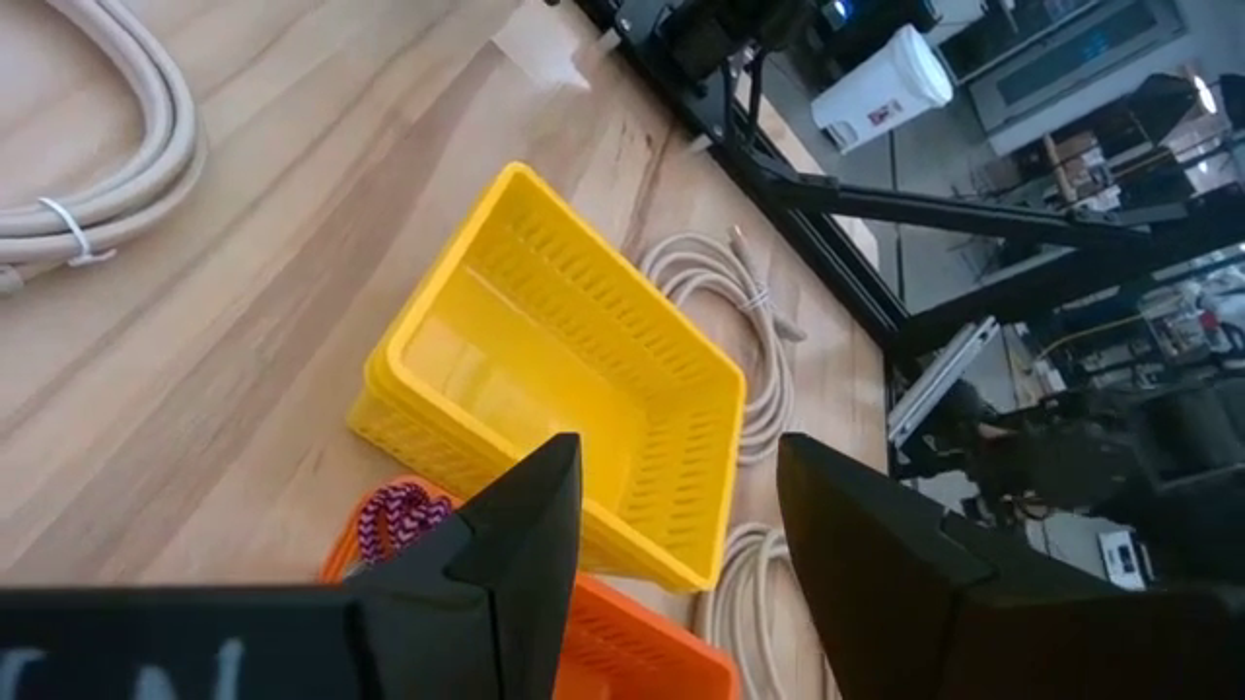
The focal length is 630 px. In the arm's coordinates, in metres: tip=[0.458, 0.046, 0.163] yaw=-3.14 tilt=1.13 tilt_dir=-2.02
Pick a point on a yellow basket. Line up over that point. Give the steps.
Yellow basket: at (537, 347)
Where the gripper would land: (320, 618)
Gap right in the image ≈ 0.062 m
Gap up in the image ≈ 0.132 m
Image right, in the arm's axes = (cos(yaw), sin(yaw)) = (cos(-3.14), sin(-3.14)) = (-1.000, -0.002)
Image up, in the arm's axes = (-sin(yaw), cos(yaw)) = (0.002, -1.000)
Move = gap right × image right + gap up × image up = 0.062 × (-1.000, -0.002) + 0.132 × (0.002, -1.000) = (-0.062, -0.132) m
Goal = tip + move = (0.458, 0.046) + (-0.062, -0.132) = (0.396, -0.086) m
Length of the move = √((-0.062)² + (-0.132)²) = 0.146 m
Lined up before moving (within 0.02 m)? 0.146 ≥ 0.02, so no
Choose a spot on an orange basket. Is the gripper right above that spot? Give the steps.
Orange basket: at (633, 658)
Where the gripper would land: (320, 618)
Gap right in the image ≈ 0.102 m
Gap up in the image ≈ -0.005 m
Image right, in the arm's axes = (cos(yaw), sin(yaw)) = (cos(-3.14), sin(-3.14)) = (-1.000, -0.002)
Image up, in the arm's axes = (-sin(yaw), cos(yaw)) = (0.002, -1.000)
Move = gap right × image right + gap up × image up = 0.102 × (-1.000, -0.002) + (-0.005) × (0.002, -1.000) = (-0.102, 0.005) m
Goal = tip + move = (0.458, 0.046) + (-0.102, 0.005) = (0.356, 0.051) m
Length of the move = √((-0.102)² + 0.005²) = 0.102 m
Lined up (within 0.02 m)? 0.102 ≥ 0.02, so no
